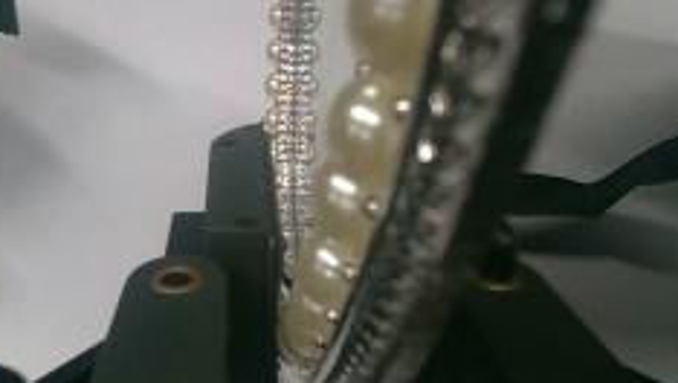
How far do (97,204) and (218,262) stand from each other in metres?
0.112

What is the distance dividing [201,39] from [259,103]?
0.043 m

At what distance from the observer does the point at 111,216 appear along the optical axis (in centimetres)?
17.2

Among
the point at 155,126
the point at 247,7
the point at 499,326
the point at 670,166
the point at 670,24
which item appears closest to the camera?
the point at 499,326

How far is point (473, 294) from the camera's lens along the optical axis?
7.7 cm

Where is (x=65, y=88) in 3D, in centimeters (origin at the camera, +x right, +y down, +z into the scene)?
(-9.8, -3.7, 21.3)

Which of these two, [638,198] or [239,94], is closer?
[638,198]

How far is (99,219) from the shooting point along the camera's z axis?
0.172 m

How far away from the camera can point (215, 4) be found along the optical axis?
0.221m

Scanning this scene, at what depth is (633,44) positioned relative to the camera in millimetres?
166

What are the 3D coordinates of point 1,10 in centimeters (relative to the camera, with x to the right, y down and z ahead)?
(-10.6, -5.7, 18.1)

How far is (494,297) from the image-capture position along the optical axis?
76 mm

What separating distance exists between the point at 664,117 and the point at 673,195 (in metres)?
0.021

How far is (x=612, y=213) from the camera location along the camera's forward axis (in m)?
0.142

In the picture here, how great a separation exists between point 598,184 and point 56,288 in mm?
134

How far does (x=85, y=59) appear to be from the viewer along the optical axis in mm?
220

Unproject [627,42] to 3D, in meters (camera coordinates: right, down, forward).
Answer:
(0.071, -0.038, 0.168)

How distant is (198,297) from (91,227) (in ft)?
0.384

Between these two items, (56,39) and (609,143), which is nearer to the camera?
(609,143)

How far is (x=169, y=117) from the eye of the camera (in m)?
0.191

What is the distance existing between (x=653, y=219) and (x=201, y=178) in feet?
0.352

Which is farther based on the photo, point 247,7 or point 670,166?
point 247,7

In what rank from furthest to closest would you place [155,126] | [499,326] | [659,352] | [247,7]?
[247,7] → [155,126] → [659,352] → [499,326]
